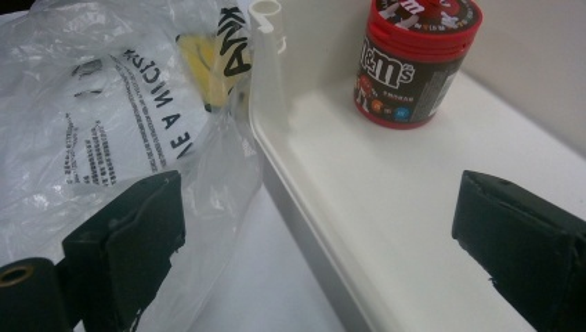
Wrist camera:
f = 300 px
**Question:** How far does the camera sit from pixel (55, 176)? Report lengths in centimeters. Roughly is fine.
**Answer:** 19

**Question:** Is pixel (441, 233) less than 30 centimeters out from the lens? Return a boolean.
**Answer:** True

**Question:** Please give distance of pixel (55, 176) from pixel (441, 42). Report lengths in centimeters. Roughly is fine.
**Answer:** 25

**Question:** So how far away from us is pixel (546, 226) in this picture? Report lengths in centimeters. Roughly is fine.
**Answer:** 6

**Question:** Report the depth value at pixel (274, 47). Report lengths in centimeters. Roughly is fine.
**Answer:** 16

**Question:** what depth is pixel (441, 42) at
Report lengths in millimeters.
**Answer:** 163

